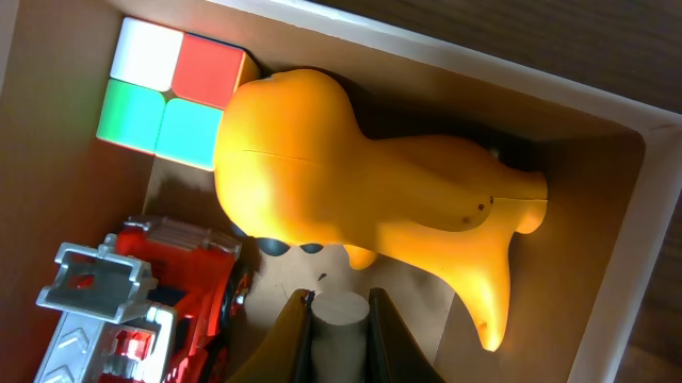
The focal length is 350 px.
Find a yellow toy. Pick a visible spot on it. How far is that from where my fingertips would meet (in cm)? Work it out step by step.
Where the fingertips would meet: pixel (337, 316), depth ≈ 9.5 cm
Yellow toy: pixel (412, 198), depth ≈ 12.0 cm
Ahead = object depth - fingertip depth = 12.0 - 9.5 = 2.5 cm
Right of the fingertips ≈ 2.6 cm
Down from the fingertips ≈ -3.2 cm
Total distance = sqrt(ahead^2 + right^2 + down^2) = sqrt(2.5^2 + 2.6^2 + (-3.2)^2) = 4.8 cm
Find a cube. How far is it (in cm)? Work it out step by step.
Pixel: (185, 143)
Opposite edges: (183, 162), (198, 105)
Size in pixels = sqrt((198 - 183)^2 + (162 - 105)^2) = 59 px
True size ≈ 2.3 cm
Depth = focal length * true size / size in pixels = 350 * 2.3 / 59 = 13.6 cm
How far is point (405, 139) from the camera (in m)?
0.131
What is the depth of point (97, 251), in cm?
11.5
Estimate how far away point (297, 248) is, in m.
0.192
